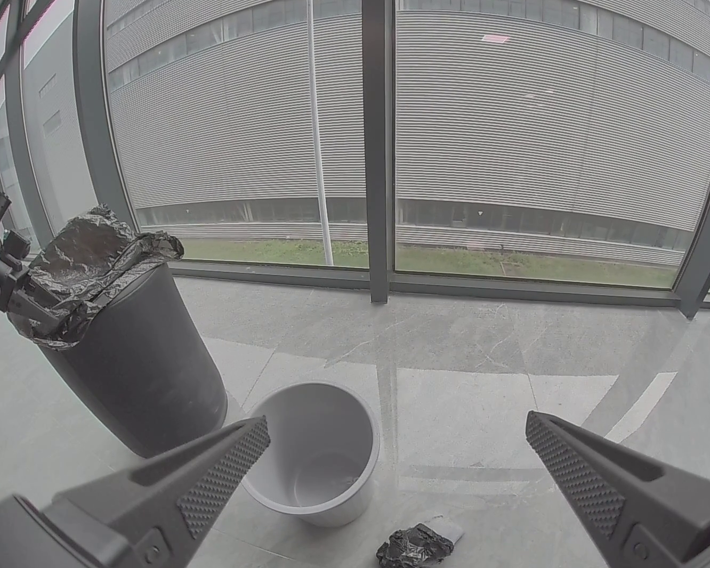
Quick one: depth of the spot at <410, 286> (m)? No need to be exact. Depth: 1.02 m.
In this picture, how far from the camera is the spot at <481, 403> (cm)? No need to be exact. That's 63 cm.
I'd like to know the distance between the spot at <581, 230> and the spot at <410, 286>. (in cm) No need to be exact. I'd say 68 cm.
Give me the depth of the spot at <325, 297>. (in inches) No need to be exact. The depth is 42 in.
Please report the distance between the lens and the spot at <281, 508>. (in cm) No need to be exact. It's about 30 cm away.
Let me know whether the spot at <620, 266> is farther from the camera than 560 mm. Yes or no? Yes
